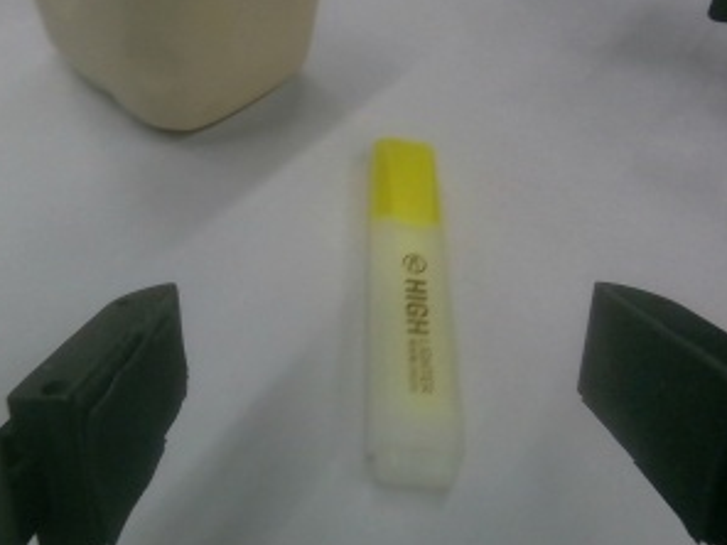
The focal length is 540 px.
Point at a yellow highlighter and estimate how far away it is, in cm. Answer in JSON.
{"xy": [413, 381], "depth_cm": 14.2}
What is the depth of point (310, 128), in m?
0.210
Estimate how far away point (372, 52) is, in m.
0.244
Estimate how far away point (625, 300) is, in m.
0.086
